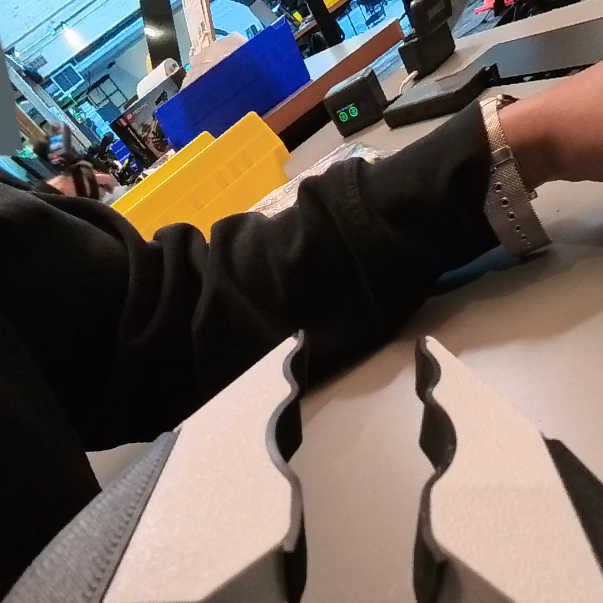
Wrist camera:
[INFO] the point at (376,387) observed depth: 25.7 cm.
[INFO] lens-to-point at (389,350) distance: 27.8 cm.
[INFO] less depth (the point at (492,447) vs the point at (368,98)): The point at (492,447).
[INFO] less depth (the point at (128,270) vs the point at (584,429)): The point at (584,429).
